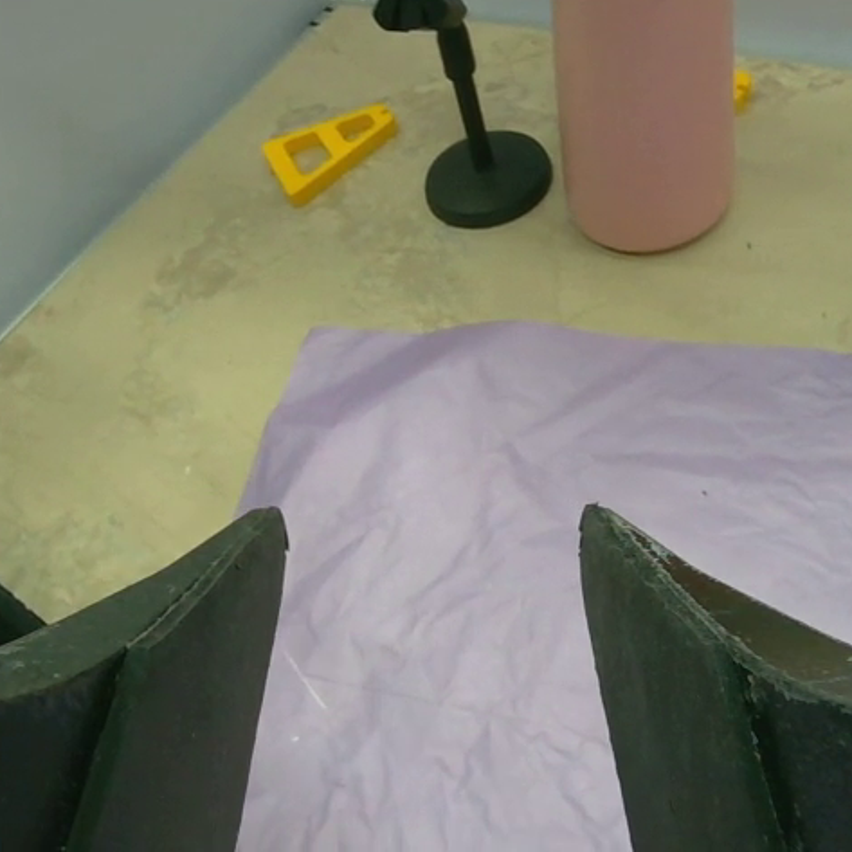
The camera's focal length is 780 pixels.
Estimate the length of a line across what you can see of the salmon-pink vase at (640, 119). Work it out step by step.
Physical size ≈ 11.4 cm
Endpoints: (559, 119), (734, 119)
Apparent size = 734 − 559 = 175 px
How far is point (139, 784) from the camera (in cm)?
7.9
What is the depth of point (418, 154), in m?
0.723
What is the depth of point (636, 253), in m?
0.588
